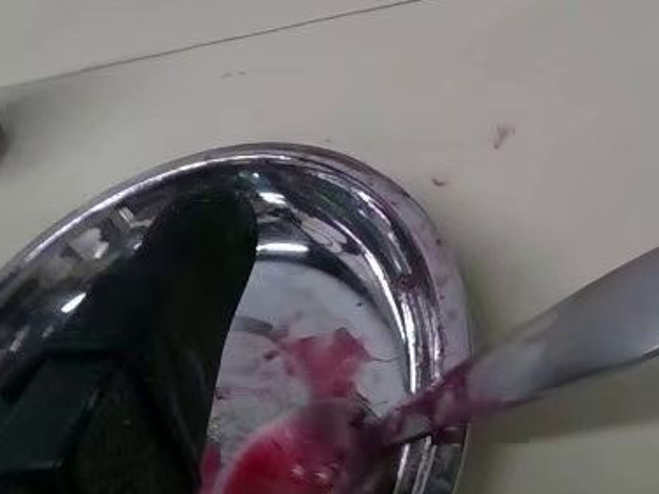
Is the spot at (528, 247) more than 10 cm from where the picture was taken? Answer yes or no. yes
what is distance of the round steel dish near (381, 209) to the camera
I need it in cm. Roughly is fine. 16
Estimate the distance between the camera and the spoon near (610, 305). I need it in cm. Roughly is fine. 9
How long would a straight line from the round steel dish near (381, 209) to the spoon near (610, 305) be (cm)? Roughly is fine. 8
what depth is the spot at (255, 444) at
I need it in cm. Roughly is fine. 15
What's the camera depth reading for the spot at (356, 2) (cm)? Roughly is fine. 26
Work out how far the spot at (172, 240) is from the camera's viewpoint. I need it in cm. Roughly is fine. 9
